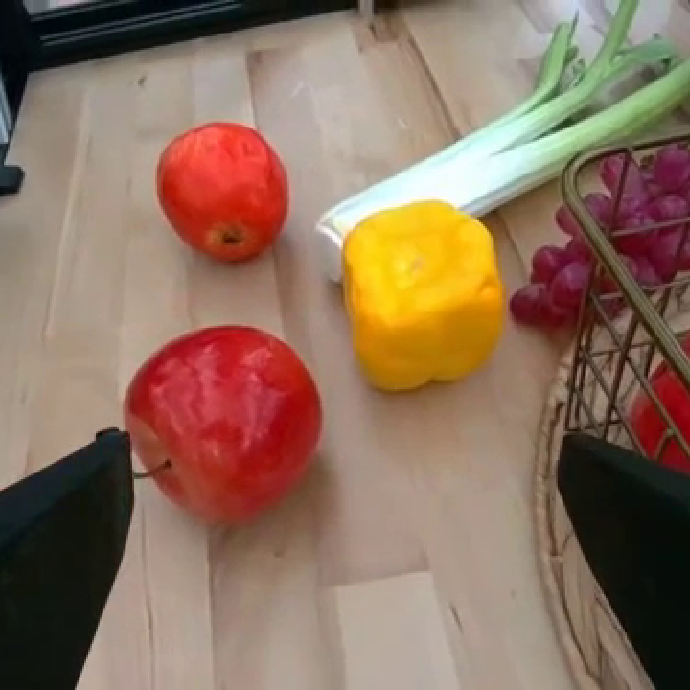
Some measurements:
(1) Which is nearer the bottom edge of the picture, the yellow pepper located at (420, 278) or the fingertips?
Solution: The fingertips.
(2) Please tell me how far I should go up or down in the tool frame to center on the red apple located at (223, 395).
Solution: 4.5 centimeters down.
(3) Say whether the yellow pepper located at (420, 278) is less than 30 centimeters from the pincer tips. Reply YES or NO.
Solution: YES.
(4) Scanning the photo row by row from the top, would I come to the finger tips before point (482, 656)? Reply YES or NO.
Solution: YES.
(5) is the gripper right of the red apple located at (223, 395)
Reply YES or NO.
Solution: YES.
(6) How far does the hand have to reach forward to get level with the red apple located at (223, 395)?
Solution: 12.2 centimeters forward.
